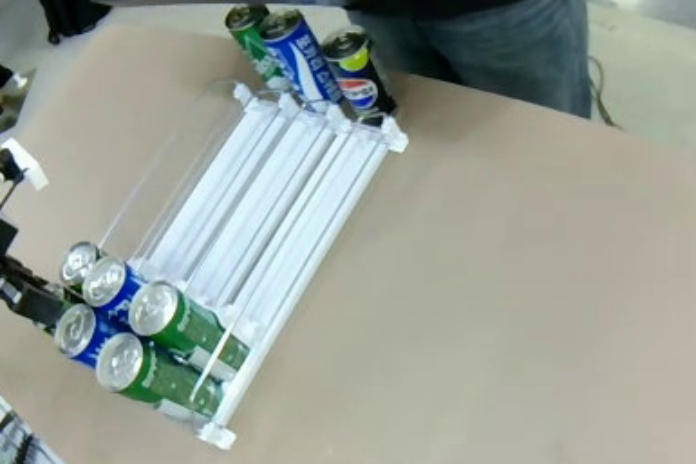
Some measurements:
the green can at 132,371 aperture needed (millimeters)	45
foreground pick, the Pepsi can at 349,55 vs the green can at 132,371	green can
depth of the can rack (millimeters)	717
